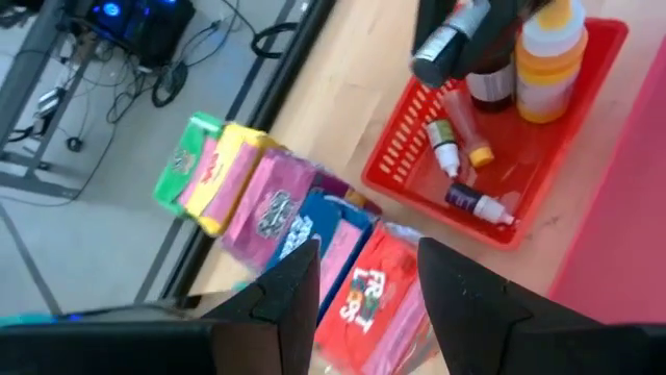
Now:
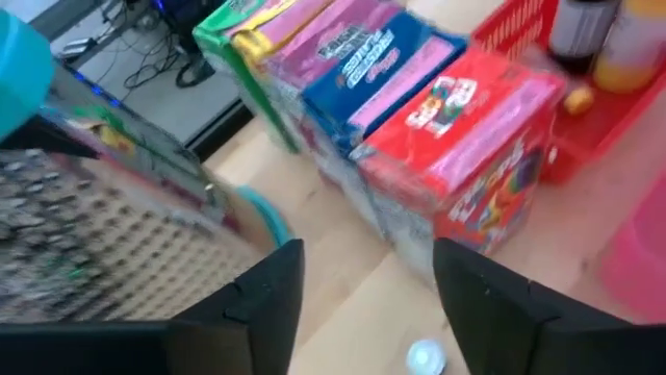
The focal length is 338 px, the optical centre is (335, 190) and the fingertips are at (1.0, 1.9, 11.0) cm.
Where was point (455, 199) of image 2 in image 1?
out of view
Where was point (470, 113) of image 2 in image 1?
[384, 307]
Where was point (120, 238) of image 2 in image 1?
out of view
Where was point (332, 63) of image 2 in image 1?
[271, 247]
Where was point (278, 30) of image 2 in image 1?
[219, 211]
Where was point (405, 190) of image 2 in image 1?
out of view
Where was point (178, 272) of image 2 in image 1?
out of view
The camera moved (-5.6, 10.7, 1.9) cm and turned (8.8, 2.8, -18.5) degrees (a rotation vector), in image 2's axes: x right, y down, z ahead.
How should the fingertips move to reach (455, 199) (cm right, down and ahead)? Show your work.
Same point in image 1: out of view, so can't triangulate
Depth by eye ≈ 12.0 cm
Right of the camera = (x - centre x) · depth / focal length = (455 - 335) · 12.0 / 338 = 4.3 cm
Down from the camera = (y - centre y) · depth / focal length = (199 - 190) · 12.0 / 338 = 0.3 cm
Offset = (right, down, depth) - fingertips = (4.3, 0.3, 12.0) - (1.0, 1.9, 11.0) = (3.3, -1.6, 1.0) cm
Would the fingertips close on that exact spot? no
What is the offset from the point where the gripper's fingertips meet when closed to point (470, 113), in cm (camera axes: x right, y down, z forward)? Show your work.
Same point in image 1: (384, 307)
Lens distortion: small
With the camera's turn undone = (384, 307) rotated by (-8.8, -2.8, 18.5) degrees = (319, 375)
Parallax in y = 375 - 113 = 262 px
Pixels from centre = 375 - 190 = 185 px
Depth = (focal length · move down - pixels from centre · move ahead) / parallax = (338 · 10.7 - 185 · 1.9) / 262 = (3616.6 - 351.5) / 262 = 3265.1 / 262 = 12.5 cm
Right of the camera = (x - centre x) · depth / focal length = (470 - 335) · 12.5 / 338 = 5.0 cm
Down from the camera = (y - centre y) · depth / focal length = (113 - 190) · 12.5 / 338 = -2.8 cm
Offset = (right, down, depth) - fingertips = (5.0, -2.8, 12.5) - (1.0, 1.9, 11.0) = (4.0, -4.7, 1.5) cm
Would the fingertips close on that exact spot? no
